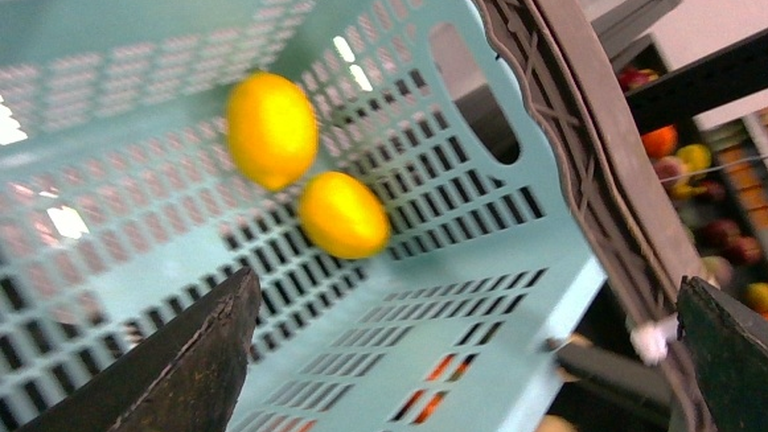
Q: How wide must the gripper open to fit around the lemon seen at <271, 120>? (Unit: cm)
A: Approx. 6.3 cm.
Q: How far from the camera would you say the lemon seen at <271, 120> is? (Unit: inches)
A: Approx. 14.6 in.
